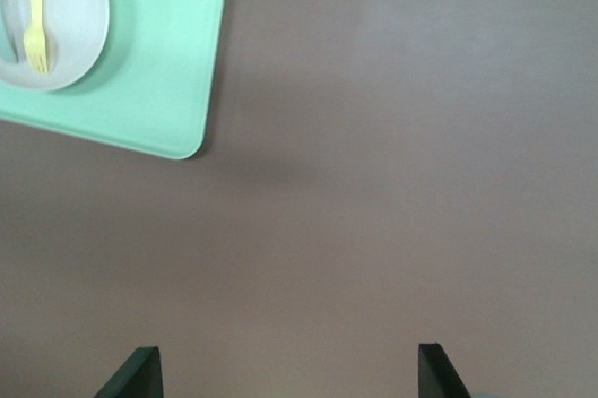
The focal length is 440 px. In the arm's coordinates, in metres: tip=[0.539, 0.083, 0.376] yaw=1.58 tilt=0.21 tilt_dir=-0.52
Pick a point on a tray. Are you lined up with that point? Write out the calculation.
Tray: pixel (141, 100)
Going straight down, the gripper lands at: (339, 150)
Offset right in the picture ≈ -0.235 m
Offset up in the picture ≈ 0.061 m
Picture right, in the arm's axes = (cos(yaw), sin(yaw)) = (cos(1.58), sin(1.58)) = (-0.009, 1.000)
Picture up, in the arm's axes = (-sin(yaw), cos(yaw)) = (-1.000, -0.009)
Move = offset right × picture right + offset up × picture up = -0.235 × (-0.009, 1.000) + 0.061 × (-1.000, -0.009) = (-0.059, -0.236) m
Goal = tip + move = (0.539, 0.083) + (-0.059, -0.236) = (0.480, -0.153) m
Distance to move = √((-0.059)² + (-0.236)²) = 0.243 m
Lined up (within 0.02 m)? 0.243 ≥ 0.02, so no
